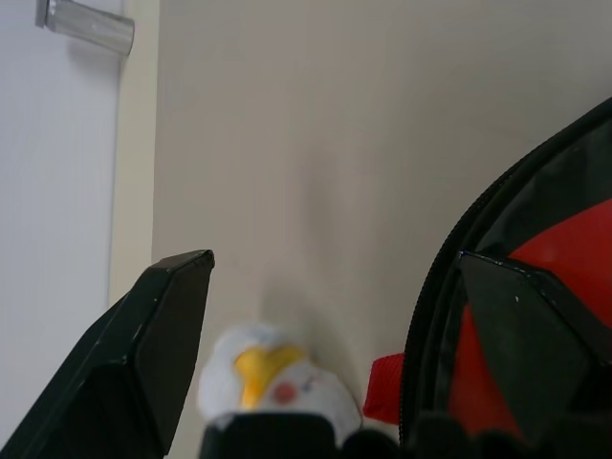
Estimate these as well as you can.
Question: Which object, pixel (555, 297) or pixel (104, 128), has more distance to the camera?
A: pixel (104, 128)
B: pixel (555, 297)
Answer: A

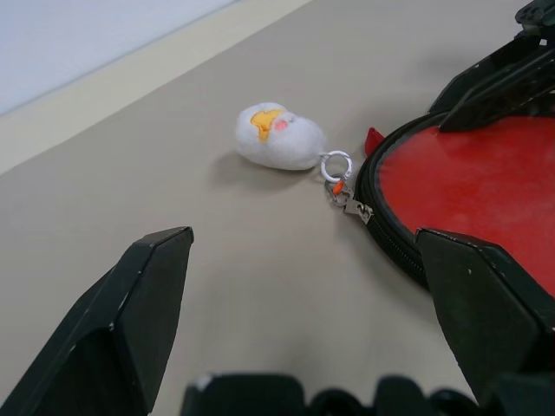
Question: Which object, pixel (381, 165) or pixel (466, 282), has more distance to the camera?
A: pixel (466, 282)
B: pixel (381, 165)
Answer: B

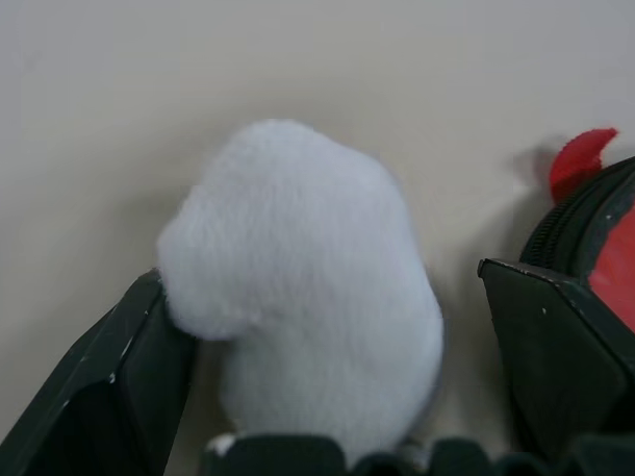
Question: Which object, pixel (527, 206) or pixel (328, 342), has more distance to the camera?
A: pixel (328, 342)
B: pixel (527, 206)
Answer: B

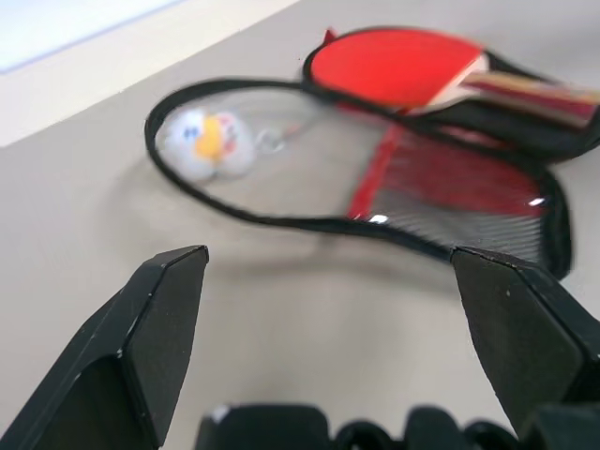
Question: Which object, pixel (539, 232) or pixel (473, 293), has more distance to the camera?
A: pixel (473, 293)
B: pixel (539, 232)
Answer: B

